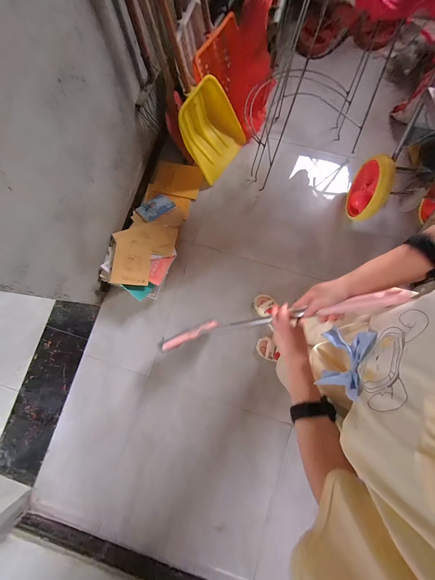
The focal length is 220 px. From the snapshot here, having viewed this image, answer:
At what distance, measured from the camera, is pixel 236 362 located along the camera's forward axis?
3.881ft

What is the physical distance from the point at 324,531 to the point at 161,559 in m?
1.295

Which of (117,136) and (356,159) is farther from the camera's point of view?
(356,159)

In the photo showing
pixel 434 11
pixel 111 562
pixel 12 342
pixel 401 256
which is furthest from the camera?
pixel 12 342

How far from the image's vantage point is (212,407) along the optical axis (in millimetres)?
1099

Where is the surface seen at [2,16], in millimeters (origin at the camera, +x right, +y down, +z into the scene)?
(-539, -684, 548)

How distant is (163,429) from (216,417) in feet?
0.903

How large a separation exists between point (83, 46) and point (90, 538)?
79.18 inches

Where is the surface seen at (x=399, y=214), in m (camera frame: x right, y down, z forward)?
(0.975, -0.403, 1.173)

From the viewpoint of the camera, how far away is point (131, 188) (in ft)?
3.960

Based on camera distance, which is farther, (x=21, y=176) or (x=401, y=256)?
(x=21, y=176)

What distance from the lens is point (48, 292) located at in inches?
34.77

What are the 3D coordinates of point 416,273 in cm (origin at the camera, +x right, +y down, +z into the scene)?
(29.8, -2.4, 32.8)

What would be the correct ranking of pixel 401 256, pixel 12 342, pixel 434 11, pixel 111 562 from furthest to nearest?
1. pixel 12 342
2. pixel 111 562
3. pixel 434 11
4. pixel 401 256

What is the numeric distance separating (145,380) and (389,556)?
1.173 metres

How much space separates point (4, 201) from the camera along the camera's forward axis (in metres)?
0.692

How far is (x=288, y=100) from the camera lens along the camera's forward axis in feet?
4.126

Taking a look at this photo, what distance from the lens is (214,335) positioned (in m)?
1.181

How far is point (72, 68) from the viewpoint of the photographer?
0.728m

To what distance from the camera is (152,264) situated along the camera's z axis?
1.134 metres

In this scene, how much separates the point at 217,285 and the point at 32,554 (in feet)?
4.727

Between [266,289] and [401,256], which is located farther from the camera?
[266,289]

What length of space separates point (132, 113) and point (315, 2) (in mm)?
1142
